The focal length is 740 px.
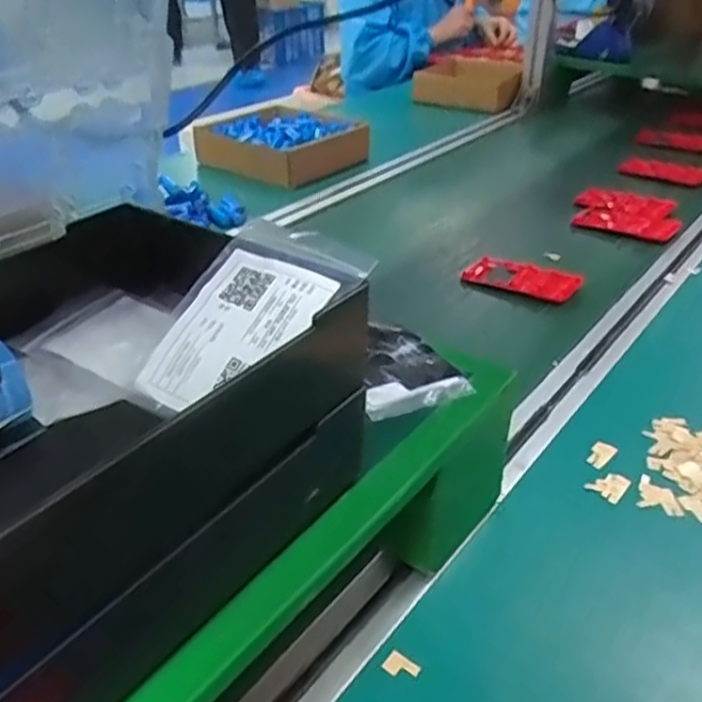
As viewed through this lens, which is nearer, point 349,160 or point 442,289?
point 442,289

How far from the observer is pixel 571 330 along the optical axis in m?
0.773

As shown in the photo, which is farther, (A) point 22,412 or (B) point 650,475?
(B) point 650,475

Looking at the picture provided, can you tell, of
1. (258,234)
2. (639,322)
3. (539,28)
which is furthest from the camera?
(539,28)

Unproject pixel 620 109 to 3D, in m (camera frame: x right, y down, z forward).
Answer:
(0.510, -0.456, 1.391)

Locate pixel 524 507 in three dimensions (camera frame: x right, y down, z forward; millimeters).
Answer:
(199, 180, 845)

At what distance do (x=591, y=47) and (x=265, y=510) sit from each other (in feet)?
4.684

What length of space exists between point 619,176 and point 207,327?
88.0 cm

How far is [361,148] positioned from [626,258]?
1.420 feet

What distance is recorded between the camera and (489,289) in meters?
0.779

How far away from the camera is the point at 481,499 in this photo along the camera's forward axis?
47.5cm

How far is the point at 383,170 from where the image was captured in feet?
3.723

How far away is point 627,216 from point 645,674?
54.6 centimetres

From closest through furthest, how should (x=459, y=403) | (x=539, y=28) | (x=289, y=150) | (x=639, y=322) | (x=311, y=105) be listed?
(x=459, y=403) < (x=639, y=322) < (x=289, y=150) < (x=539, y=28) < (x=311, y=105)

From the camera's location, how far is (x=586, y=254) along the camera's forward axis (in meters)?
0.857

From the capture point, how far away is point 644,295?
2.401 feet

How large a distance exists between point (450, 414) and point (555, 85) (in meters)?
1.159

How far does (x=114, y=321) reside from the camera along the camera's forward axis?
14.26 inches

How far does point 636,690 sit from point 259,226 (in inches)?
29.83

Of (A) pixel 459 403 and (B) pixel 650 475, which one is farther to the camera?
(B) pixel 650 475

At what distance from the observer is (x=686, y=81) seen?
1387 millimetres

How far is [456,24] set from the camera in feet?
6.378

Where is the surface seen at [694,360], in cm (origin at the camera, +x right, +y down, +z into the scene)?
(38.9, 1.1, 83.5)
